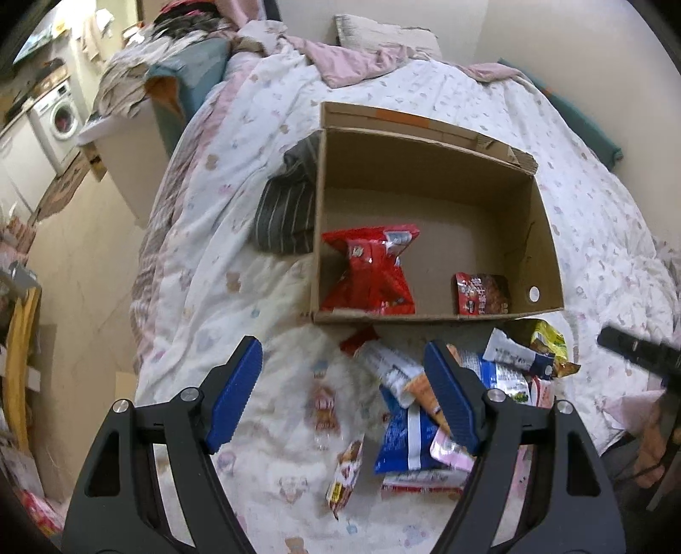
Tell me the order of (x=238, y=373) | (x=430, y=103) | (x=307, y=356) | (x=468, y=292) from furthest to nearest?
1. (x=430, y=103)
2. (x=468, y=292)
3. (x=307, y=356)
4. (x=238, y=373)

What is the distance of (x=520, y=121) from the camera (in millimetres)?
646

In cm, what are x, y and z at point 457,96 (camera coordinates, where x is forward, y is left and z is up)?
(63.5, -36.5, 55.9)

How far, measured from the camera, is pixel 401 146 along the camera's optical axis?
254 millimetres

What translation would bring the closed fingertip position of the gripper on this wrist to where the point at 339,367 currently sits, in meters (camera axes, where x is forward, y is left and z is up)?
(0.115, 0.002, -0.056)

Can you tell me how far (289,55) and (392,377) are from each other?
80.3 cm

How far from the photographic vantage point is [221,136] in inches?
13.46

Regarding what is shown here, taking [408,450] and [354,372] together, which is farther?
[354,372]

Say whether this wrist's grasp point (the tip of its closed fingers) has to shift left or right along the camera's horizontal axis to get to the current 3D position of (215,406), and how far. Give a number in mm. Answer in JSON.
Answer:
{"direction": "left", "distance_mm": 39}

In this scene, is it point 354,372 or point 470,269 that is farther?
point 470,269

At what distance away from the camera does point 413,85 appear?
0.63 metres

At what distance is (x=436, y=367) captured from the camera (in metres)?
0.10

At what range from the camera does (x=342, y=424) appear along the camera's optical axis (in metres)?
0.22

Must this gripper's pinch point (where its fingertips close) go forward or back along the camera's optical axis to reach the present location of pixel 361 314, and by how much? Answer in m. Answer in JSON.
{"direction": "forward", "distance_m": 0.062}

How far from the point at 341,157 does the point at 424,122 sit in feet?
0.74

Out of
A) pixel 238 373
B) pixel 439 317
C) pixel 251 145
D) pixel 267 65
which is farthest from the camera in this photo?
pixel 267 65

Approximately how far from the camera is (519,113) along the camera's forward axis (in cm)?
66.8

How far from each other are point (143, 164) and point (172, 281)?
1.884 feet

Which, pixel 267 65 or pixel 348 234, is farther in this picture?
pixel 267 65

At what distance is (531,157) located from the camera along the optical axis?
10.70 inches

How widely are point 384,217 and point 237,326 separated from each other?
219 mm

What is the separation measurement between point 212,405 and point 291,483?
0.19m

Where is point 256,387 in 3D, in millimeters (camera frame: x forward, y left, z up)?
(227, 83, -109)

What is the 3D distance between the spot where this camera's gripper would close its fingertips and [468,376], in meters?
0.07

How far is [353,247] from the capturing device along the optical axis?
252 mm

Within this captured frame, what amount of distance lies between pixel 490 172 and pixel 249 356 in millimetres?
328

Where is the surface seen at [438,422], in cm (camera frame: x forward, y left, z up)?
(16.4, -7.2, -11.1)
